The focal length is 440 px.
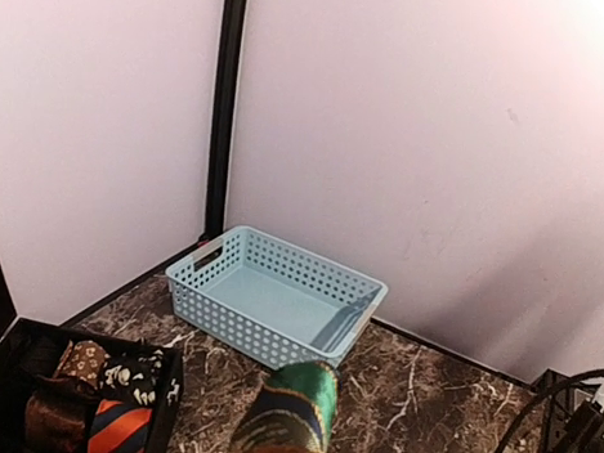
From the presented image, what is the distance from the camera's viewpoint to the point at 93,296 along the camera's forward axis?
27.03 inches

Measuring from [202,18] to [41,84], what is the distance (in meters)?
0.325

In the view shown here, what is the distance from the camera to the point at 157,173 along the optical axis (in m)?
0.746

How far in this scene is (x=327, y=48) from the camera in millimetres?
699

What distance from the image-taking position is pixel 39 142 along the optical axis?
1.646ft

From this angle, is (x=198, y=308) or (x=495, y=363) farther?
(x=495, y=363)

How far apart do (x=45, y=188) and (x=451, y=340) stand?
71.9 cm

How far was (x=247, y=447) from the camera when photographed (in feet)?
0.278

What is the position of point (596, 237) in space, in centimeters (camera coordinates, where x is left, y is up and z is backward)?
(-45.1, -0.9, -57.4)

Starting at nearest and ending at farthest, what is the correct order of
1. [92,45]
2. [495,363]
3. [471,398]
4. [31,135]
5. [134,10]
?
[31,135] → [92,45] → [134,10] → [471,398] → [495,363]

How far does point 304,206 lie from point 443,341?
366 millimetres

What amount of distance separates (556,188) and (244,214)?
603mm

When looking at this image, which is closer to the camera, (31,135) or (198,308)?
(31,135)

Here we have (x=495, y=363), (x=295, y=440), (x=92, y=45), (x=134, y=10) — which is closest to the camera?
(x=295, y=440)

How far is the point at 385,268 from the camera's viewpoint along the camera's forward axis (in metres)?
0.791

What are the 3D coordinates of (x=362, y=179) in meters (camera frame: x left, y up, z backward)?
(-0.104, 0.081, -0.754)

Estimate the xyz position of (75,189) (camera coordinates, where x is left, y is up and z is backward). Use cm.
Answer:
(33.0, 5.8, -58.7)

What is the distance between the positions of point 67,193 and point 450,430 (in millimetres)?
640

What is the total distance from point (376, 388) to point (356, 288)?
0.182 m

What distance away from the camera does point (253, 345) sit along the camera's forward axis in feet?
1.997

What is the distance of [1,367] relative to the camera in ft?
1.450

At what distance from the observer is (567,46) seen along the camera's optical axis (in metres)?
0.508

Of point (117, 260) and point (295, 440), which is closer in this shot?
point (295, 440)
